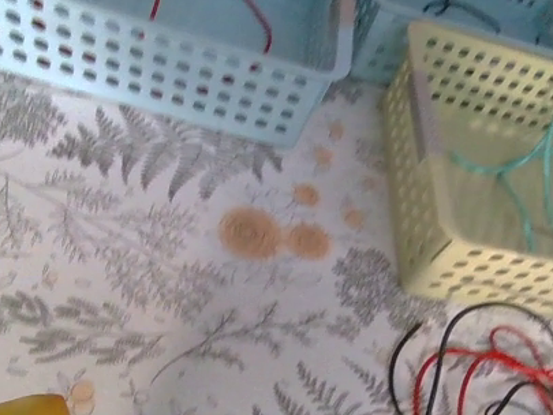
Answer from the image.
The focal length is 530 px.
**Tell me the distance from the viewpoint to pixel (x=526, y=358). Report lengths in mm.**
355mm.

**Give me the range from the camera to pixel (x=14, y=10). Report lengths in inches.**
12.9in.

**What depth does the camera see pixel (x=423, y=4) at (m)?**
0.588m.

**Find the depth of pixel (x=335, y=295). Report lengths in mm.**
343mm.

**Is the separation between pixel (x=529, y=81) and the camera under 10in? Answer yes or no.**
No.

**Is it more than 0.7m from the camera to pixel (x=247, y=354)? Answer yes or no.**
No.

